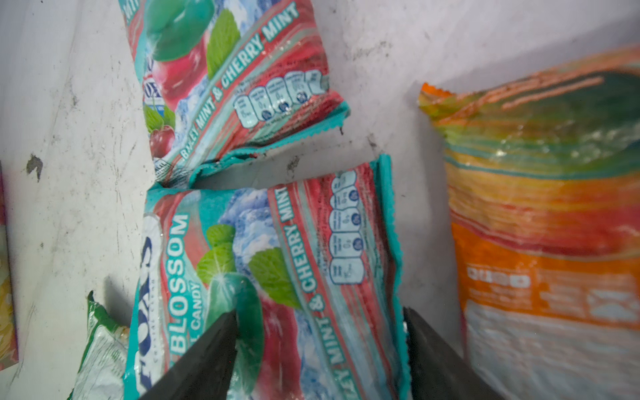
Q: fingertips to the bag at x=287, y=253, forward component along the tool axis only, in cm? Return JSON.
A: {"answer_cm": 0.6}
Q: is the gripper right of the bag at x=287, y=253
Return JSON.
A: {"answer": true}
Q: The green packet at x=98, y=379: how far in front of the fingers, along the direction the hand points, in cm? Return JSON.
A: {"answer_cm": 1.7}
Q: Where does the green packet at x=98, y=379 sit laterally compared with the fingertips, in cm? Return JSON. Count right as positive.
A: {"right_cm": -14.3}
